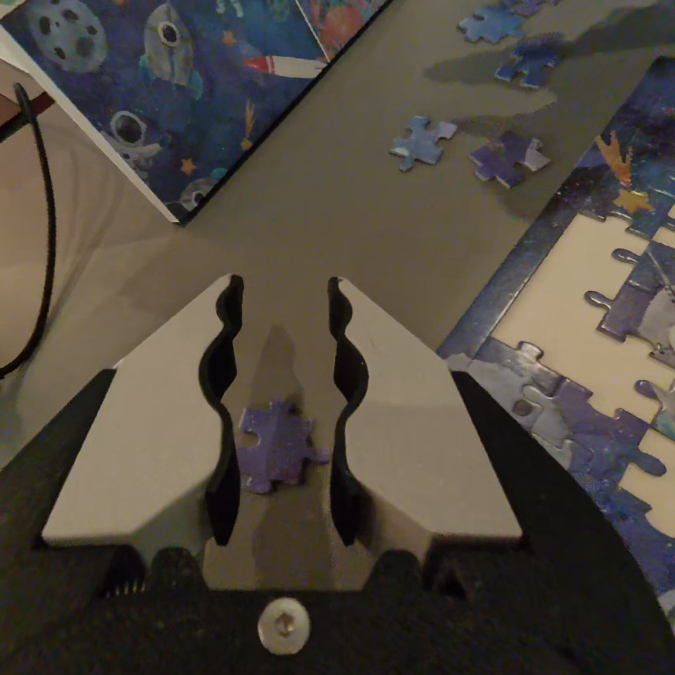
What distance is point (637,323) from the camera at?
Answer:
About 19.2 cm.
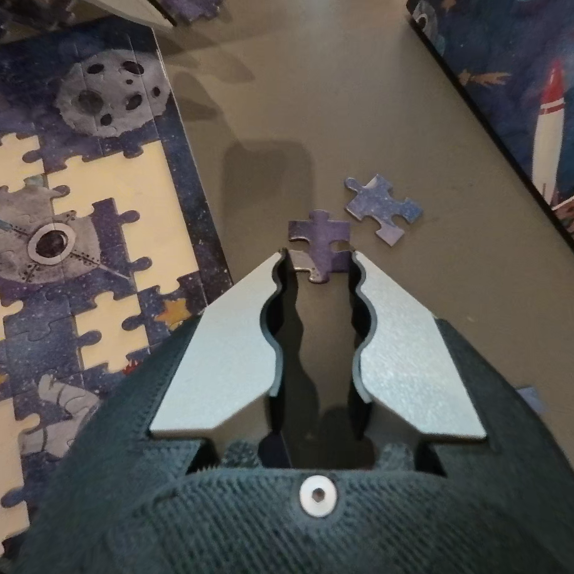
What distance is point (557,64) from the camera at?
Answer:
About 12.5 cm.
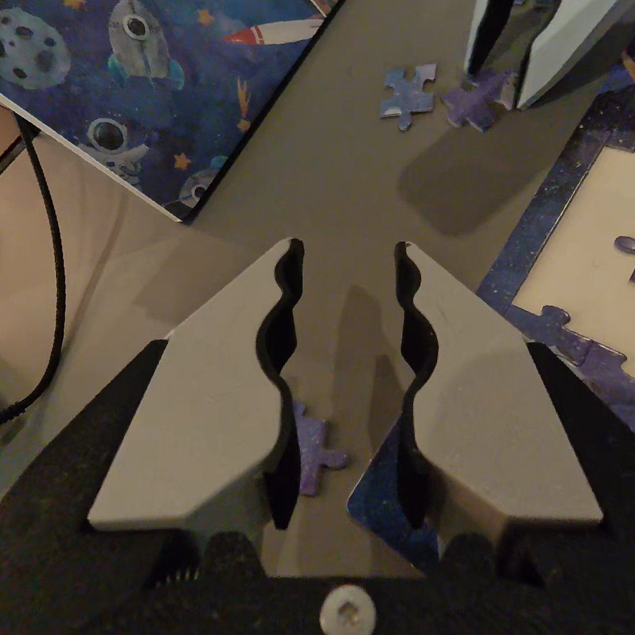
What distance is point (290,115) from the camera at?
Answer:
About 25.5 cm.
